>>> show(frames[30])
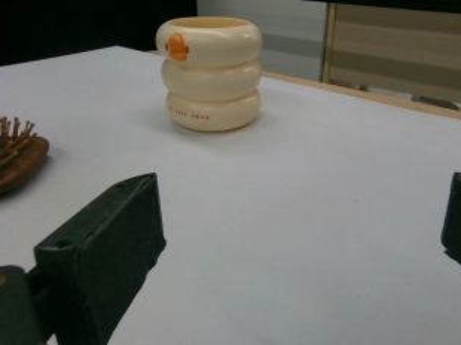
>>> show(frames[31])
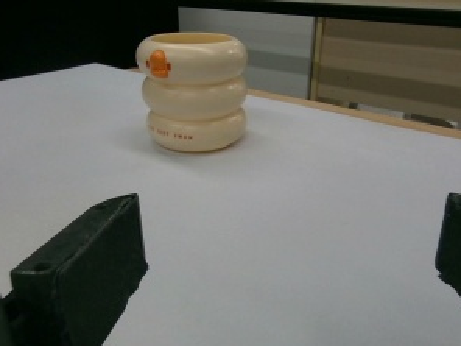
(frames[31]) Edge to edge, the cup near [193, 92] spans 97 mm.
